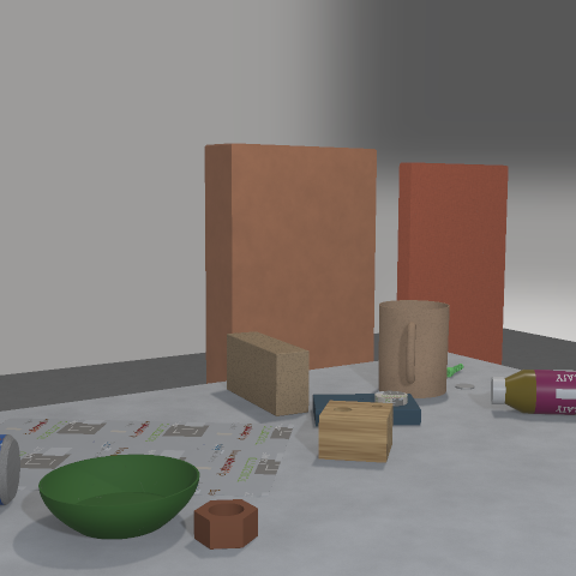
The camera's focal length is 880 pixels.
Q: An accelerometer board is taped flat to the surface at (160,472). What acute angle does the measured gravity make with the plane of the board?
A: 29°
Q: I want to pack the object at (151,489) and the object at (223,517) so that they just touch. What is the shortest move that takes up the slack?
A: 0.01 m
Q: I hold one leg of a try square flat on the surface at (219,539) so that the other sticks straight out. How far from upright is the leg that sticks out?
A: 90°
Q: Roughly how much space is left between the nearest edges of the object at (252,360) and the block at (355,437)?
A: 0.10 m
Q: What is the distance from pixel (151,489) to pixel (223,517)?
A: 0.11 m
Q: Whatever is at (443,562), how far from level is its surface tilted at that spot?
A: 0°
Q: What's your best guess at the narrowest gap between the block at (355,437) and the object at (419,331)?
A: 0.16 m
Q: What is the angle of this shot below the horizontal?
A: 7°
